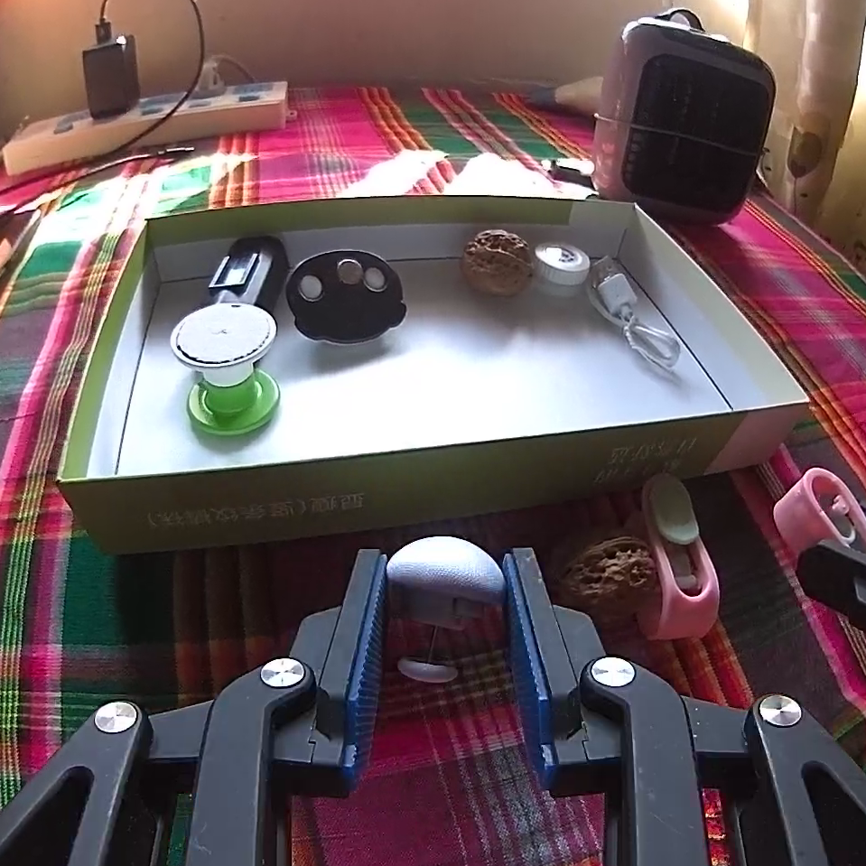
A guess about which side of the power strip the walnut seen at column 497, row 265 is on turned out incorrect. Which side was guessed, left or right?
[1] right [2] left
2

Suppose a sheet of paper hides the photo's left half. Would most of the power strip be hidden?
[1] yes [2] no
1

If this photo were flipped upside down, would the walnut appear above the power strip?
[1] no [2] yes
2

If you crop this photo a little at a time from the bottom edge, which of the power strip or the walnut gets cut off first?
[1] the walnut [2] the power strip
1

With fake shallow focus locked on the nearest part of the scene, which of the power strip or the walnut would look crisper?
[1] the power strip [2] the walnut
2

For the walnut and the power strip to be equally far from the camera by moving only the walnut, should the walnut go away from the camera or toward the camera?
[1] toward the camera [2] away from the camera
2

